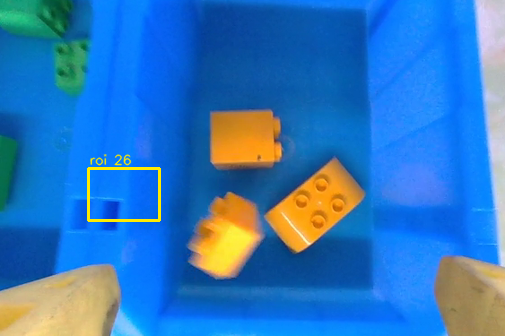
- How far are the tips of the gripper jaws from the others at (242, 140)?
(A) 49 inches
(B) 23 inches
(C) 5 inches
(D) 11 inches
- C
